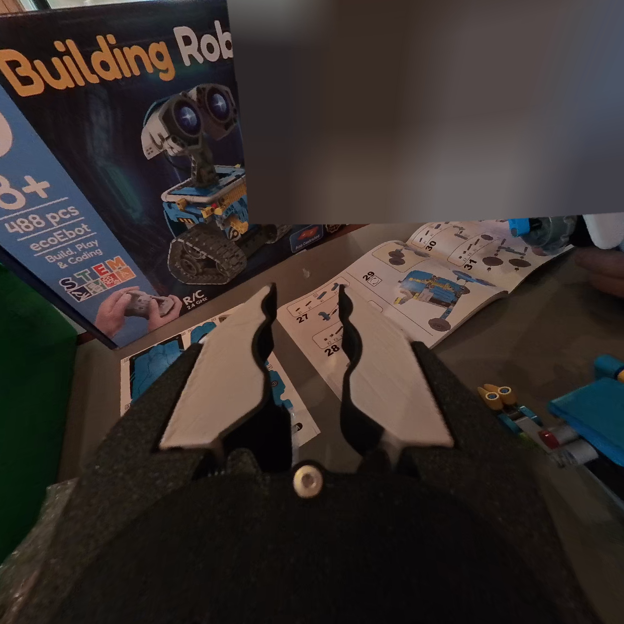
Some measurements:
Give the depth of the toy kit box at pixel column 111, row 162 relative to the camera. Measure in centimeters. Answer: Around 18.5 centimeters
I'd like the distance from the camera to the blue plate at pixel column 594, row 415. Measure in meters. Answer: Around 0.097 meters
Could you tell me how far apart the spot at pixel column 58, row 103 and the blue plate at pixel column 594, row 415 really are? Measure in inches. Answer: Around 12.2 inches
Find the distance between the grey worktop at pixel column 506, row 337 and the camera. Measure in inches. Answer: Around 8.3 inches
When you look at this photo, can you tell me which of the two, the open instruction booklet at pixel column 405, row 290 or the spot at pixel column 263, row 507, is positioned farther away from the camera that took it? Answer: The open instruction booklet at pixel column 405, row 290
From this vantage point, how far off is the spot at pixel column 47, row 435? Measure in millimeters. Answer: Around 188 millimeters
